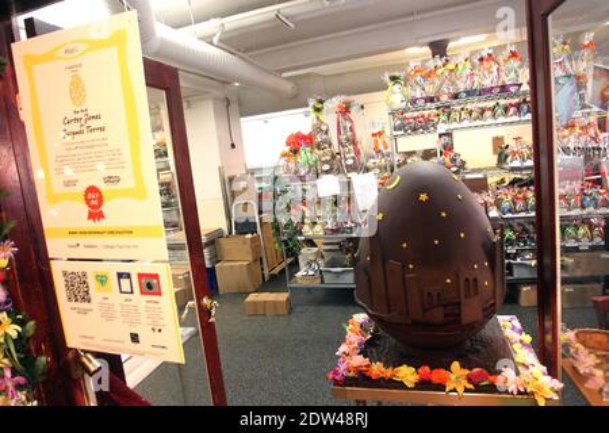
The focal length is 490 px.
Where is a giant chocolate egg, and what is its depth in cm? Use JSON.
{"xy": [429, 260], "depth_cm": 179.3}
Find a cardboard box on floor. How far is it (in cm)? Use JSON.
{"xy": [267, 303], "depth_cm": 461.9}
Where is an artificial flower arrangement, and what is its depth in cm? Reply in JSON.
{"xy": [455, 374], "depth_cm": 179.9}
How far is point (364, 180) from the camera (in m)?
4.19
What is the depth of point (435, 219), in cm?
182.5
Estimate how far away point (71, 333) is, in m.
2.08
